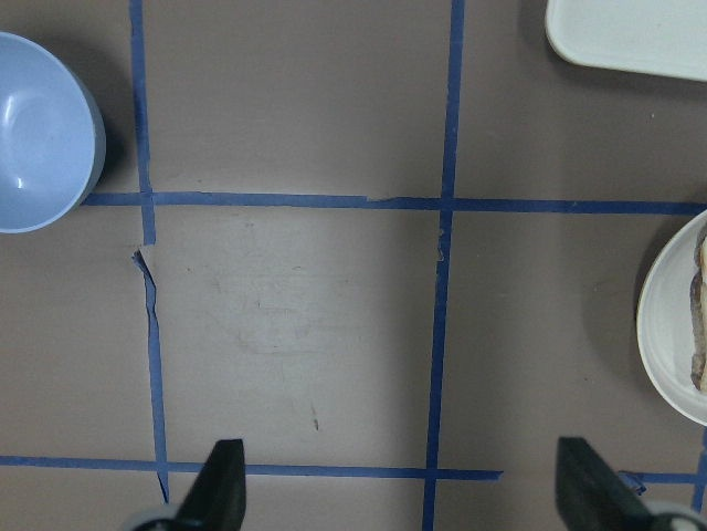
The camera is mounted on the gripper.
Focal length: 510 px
would 50 cm of forward travel leave the gripper short of the plate located at column 664, row 318
No.
left/right distance from the fingertips to the plate located at column 664, row 318
My estimate is 24.1 cm right.
